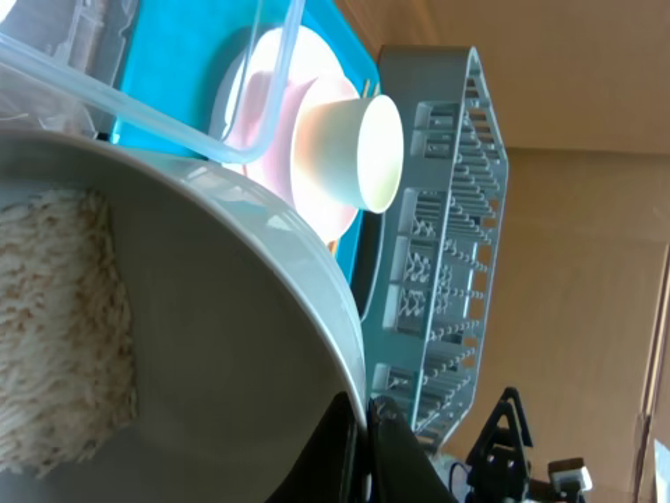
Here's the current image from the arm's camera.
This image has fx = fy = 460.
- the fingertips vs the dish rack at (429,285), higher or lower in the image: lower
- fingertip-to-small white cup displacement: 0.8 centimetres to the left, 1.4 centimetres up and 20.5 centimetres forward
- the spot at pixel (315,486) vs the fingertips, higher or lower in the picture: lower
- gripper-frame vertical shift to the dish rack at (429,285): 16.7 centimetres down
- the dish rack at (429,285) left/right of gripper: right
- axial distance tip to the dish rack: 33.9 centimetres
